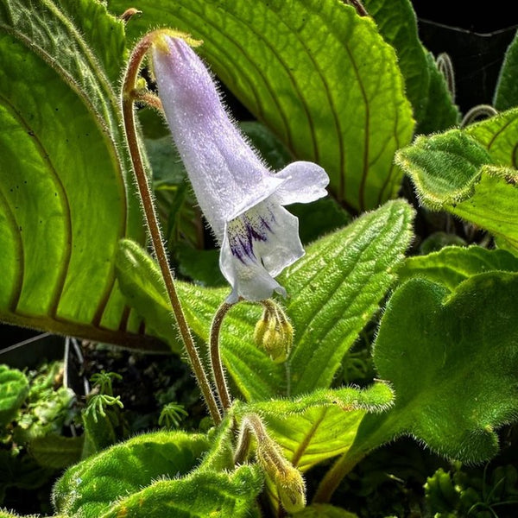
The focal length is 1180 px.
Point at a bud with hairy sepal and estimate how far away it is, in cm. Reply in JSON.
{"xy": [277, 466], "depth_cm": 17.6}
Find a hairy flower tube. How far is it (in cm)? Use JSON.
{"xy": [232, 177], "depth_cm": 17.2}
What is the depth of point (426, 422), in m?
0.204
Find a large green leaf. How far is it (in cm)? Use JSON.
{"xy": [312, 301], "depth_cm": 22.2}
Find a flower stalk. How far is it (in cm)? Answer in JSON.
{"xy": [153, 217], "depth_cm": 18.8}
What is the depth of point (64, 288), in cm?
24.6
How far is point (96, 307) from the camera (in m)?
0.253
